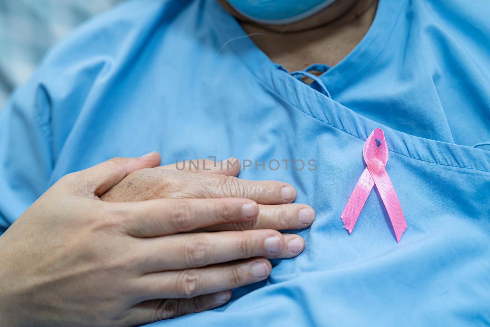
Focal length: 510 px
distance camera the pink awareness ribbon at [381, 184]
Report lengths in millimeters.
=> 351 mm.
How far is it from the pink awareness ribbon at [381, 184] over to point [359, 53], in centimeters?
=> 10.8 cm or so.
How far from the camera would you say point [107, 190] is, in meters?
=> I'd estimate 0.387 m.
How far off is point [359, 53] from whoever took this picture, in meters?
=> 0.395 m or so.
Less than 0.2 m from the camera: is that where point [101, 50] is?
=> No
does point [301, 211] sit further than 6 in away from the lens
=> Yes
